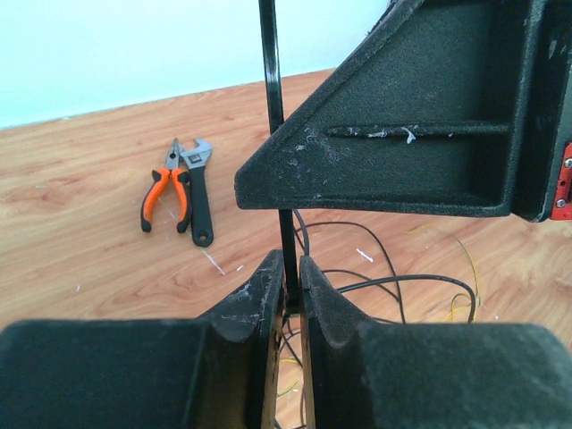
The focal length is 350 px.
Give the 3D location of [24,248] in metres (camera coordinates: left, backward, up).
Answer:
(0.285, -0.368, -0.032)

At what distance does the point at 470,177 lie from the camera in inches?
4.20

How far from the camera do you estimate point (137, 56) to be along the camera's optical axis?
1.749ft

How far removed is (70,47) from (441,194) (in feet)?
1.827

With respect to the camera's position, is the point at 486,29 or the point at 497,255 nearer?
the point at 486,29

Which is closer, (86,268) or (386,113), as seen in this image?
(386,113)

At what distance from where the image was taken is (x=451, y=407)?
2.9 cm

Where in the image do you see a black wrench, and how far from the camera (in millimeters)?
(201, 191), 454 millimeters

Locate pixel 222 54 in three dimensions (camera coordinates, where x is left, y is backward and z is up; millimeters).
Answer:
(122, -612, 289)

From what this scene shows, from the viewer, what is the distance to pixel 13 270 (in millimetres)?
351

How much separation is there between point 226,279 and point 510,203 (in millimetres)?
327

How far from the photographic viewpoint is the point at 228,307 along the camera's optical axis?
0.087 meters

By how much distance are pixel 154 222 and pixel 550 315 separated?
501mm

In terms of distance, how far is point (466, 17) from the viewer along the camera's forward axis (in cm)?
9.3

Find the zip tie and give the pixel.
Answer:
[270,80]

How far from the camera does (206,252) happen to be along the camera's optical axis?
1.327 ft

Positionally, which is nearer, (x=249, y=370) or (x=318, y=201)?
(x=249, y=370)

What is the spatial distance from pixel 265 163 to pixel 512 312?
44.0 centimetres

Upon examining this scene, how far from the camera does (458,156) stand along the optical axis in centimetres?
10.5
